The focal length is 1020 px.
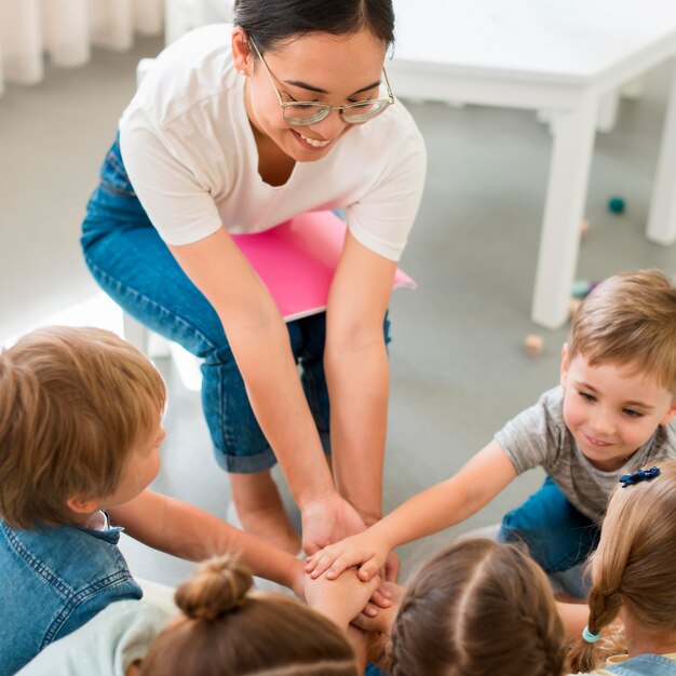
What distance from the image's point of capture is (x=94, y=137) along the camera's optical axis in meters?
2.43

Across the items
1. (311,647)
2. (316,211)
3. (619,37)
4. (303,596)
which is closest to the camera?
(311,647)

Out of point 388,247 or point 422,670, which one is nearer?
point 422,670

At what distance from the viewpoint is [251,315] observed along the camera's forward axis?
1.25m

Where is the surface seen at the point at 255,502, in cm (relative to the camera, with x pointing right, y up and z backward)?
(-12, -23, -144)

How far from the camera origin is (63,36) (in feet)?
8.63

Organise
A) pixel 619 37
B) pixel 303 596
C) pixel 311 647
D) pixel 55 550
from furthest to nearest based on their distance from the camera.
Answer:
pixel 619 37 > pixel 303 596 > pixel 55 550 > pixel 311 647

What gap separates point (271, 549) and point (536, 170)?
5.05 feet

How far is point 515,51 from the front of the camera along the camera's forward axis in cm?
177

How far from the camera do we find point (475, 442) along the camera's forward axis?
1.69 metres

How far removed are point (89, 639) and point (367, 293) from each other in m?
0.60

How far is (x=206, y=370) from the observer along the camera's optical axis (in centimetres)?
134

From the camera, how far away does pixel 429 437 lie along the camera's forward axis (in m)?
1.69

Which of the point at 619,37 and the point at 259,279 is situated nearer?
the point at 259,279

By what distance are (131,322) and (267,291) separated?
0.47 meters

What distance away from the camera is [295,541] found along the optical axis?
56.0 inches

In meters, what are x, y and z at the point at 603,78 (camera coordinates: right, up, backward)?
(0.45, 0.44, -1.74)

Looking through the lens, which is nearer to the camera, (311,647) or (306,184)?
(311,647)

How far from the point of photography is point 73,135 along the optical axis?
2.43 m

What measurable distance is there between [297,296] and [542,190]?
121cm

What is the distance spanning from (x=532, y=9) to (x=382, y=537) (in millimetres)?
1200

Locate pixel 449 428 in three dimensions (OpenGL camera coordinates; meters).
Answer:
(0.19, -0.15, -1.72)

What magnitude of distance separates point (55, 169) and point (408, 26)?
915 mm
